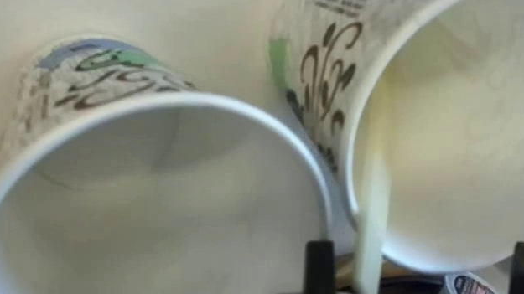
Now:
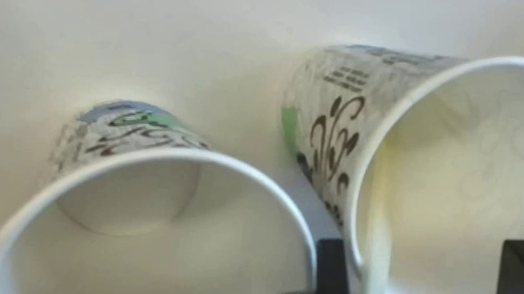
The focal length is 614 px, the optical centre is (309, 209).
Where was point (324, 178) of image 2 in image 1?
[317, 117]
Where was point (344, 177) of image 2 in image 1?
[338, 115]
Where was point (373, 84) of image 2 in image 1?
[372, 7]
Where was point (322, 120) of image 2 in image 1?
[314, 50]
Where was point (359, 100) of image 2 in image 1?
[356, 26]
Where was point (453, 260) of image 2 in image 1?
[459, 207]
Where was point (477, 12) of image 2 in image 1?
out of view
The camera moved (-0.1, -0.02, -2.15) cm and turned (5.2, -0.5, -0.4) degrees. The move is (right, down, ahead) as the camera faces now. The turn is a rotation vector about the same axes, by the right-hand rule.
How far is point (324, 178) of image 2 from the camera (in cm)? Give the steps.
In image 1: (317, 117)
Lens distortion: small
With the camera's turn undone = (317, 117) rotated by (-5.2, 0.5, 0.4) degrees = (323, 173)
Shift in y = 173 - 178 = -5 px, too small to triangulate
Estimated depth ~ 20.7 cm
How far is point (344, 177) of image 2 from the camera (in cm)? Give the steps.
In image 1: (338, 115)
Lens distortion: small
With the camera's turn undone = (338, 115) rotated by (-5.2, 0.5, 0.4) degrees = (344, 172)
Shift in y = 172 - 177 = -5 px, too small to triangulate
Estimated depth ~ 18.6 cm
